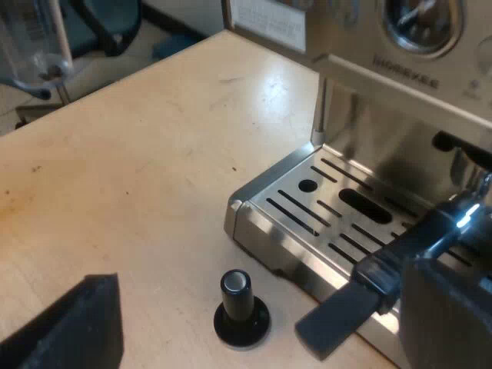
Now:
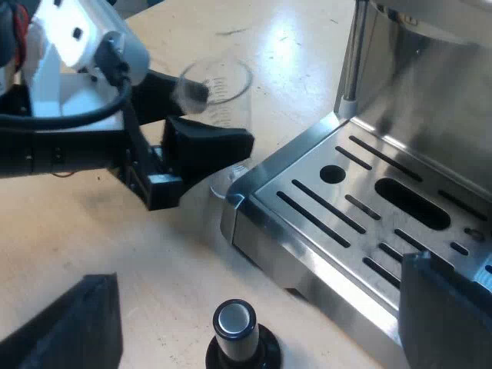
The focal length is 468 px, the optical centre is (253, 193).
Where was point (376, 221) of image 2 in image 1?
[338, 218]
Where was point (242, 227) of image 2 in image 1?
[241, 225]
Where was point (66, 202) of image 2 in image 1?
[102, 211]
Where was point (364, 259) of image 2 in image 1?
[329, 244]
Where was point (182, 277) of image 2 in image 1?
[194, 265]
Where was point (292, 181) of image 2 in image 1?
[278, 190]
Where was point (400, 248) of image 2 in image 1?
[355, 236]
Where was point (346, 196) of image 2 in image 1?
[317, 201]
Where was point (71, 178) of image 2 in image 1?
[106, 194]
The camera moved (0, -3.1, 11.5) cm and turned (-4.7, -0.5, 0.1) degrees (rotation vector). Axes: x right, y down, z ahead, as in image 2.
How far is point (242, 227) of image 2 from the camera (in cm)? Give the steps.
Same point in image 1: (241, 225)
Lens distortion: small
With the camera's turn undone = (241, 225) rotated by (4.7, 0.5, -0.1) degrees = (245, 187)
Disparity in y = 187 - 227 = -40 px
Pixels from centre = 187 - 193 = -6 px
Depth = (focal length × move down - pixels from centre × move ahead) / disparity = (468 × (-3.1) - (-6) × 11.5) / (-40) = (-1450.8 - (-69)) / (-40) = -1381.8 / (-40) = 34.5 cm
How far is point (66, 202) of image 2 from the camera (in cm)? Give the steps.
Same point in image 1: (102, 211)
Lens distortion: small
With the camera's turn undone = (102, 211) rotated by (4.7, 0.5, -0.1) degrees = (106, 173)
Disparity in x = 106 - 66 = 40 px
Pixels from centre = 106 - 253 = -147 px
Depth = (focal length × move right - pixels from centre × move ahead) / disparity = (468 × 0 - (-147) × 11.5) / 40 = (0 - (-1690.5)) / 40 = 1690.5 / 40 = 42.3 cm
